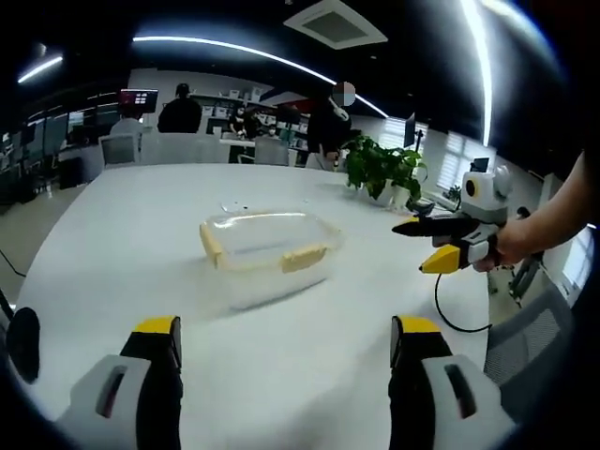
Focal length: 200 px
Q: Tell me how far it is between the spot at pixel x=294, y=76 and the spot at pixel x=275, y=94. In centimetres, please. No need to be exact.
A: 91 cm
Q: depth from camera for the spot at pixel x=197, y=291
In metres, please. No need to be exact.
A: 0.21 m
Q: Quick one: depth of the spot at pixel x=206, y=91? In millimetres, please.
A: 3895 mm
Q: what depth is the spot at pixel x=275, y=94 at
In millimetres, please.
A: 4830 mm
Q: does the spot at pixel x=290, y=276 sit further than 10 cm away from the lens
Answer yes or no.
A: yes
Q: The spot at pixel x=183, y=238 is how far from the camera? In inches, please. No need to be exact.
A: 12 in
